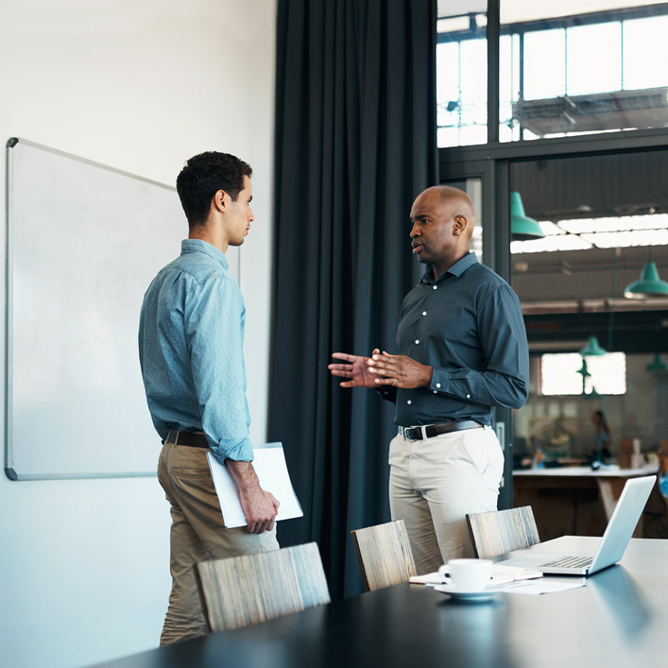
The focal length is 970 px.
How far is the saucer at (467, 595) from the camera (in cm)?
172.1
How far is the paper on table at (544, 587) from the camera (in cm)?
185.6
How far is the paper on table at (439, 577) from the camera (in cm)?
191.5
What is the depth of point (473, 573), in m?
1.724
